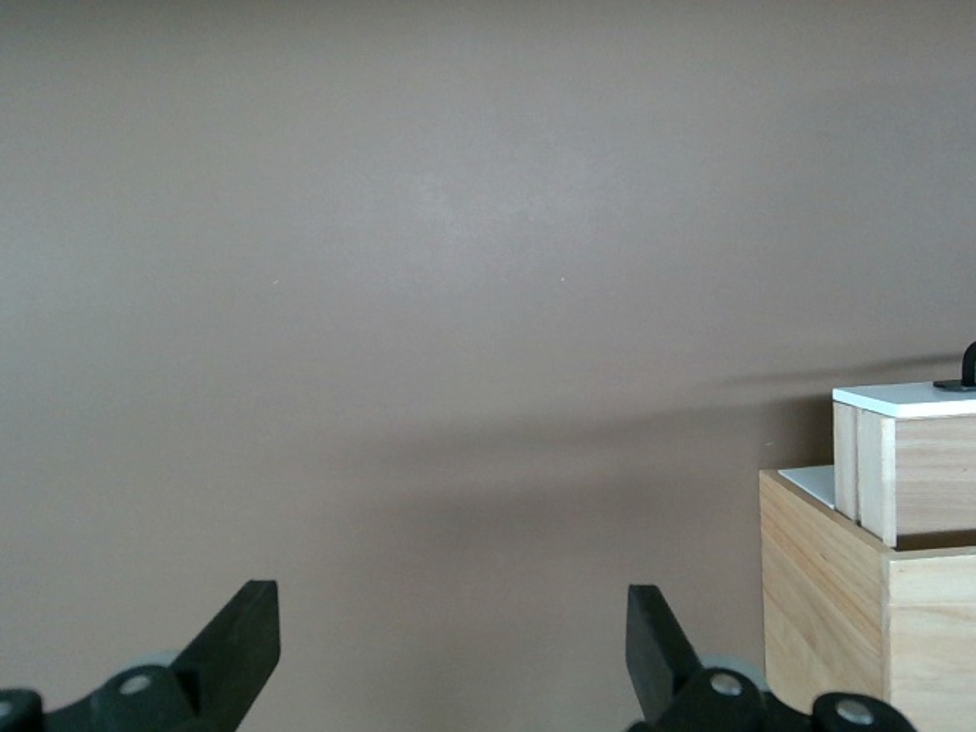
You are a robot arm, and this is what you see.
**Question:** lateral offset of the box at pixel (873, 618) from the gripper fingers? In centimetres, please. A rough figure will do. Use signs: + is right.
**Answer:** 27

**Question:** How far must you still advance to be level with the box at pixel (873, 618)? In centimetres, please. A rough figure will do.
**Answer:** 23

